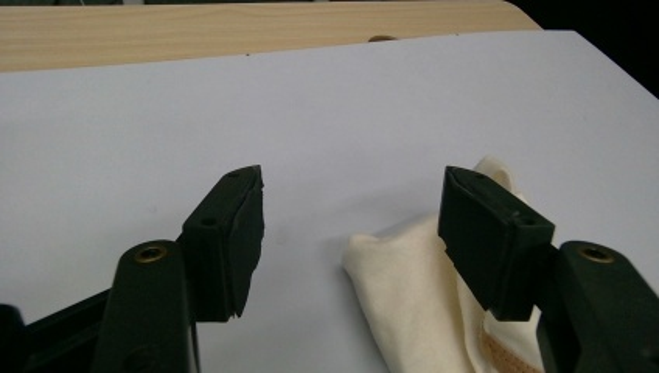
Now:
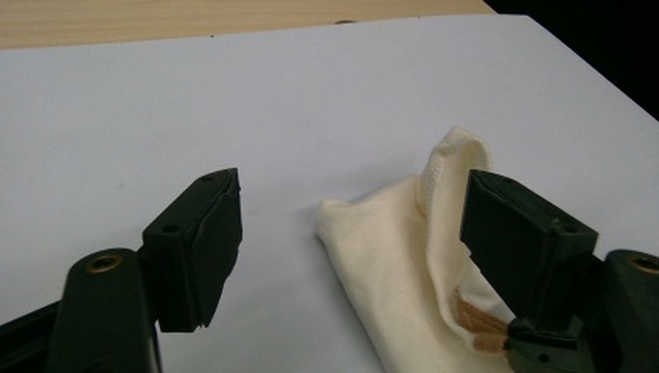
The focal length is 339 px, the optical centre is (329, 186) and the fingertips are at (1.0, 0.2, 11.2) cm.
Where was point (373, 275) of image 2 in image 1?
[401, 319]
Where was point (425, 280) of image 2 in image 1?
[454, 326]
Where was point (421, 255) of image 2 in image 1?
[453, 297]
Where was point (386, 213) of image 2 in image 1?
[416, 252]
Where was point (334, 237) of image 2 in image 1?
[363, 274]
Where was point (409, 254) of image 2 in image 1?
[439, 295]
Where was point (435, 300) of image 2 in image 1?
[464, 342]
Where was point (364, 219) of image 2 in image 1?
[394, 257]
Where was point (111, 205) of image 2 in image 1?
[144, 229]
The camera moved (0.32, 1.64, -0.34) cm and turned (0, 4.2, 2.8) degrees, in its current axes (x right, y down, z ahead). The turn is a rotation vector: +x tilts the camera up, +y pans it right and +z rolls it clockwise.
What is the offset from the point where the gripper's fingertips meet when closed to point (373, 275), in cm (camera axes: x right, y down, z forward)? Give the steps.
Same point in image 1: (401, 319)
Lens distortion: small
Without the rotation = (401, 319) rotated by (0, -4.2, -2.8) degrees = (382, 314)
Disparity in y = 314 - 275 = 39 px
Pixels from centre = 314 - 186 = 128 px
Depth = (focal length * move down - pixels from centre * move ahead) / disparity = (339 * 1.64 - 128 * (-0.34)) / 39 = (555.96 - (-43.52)) / 39 = 599.48 / 39 = 15.4 cm
Right of the camera = (x - centre x) * depth / focal length = (373 - 329) * 15.4 / 339 = 2.0 cm
Down from the camera = (y - centre y) * depth / focal length = (275 - 186) * 15.4 / 339 = 4.0 cm
From the fingertips = (right, down, depth) - fingertips = (2.0, 4.0, 15.4) - (1.0, 0.2, 11.2) = (1.0, 3.8, 4.2) cm
Would the fingertips close on that exact spot? no
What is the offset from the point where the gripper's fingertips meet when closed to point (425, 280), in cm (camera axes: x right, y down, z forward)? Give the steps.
Same point in image 1: (454, 326)
Lens distortion: small
Without the rotation = (454, 326) rotated by (0, -4.2, -2.8) degrees = (433, 317)
Disparity in y = 317 - 280 = 37 px
Pixels from centre = 317 - 186 = 131 px
Depth = (focal length * move down - pixels from centre * move ahead) / disparity = (339 * 1.64 - 131 * (-0.34)) / 37 = (555.96 - (-44.54)) / 37 = 600.5 / 37 = 16.2 cm
Right of the camera = (x - centre x) * depth / focal length = (425 - 329) * 16.2 / 339 = 4.6 cm
Down from the camera = (y - centre y) * depth / focal length = (280 - 186) * 16.2 / 339 = 4.5 cm
From the fingertips = (right, down, depth) - fingertips = (4.6, 4.5, 16.2) - (1.0, 0.2, 11.2) = (3.6, 4.3, 5.0) cm
Would the fingertips close on that exact spot? no
